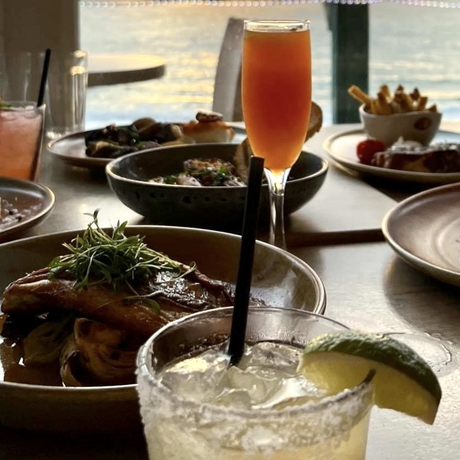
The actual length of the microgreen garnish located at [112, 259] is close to 0.087m.
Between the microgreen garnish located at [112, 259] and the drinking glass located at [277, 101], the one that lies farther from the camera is the drinking glass.
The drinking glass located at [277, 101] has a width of 0.055m.
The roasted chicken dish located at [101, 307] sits 0.746m from the camera.
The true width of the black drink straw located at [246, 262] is 0.006m.
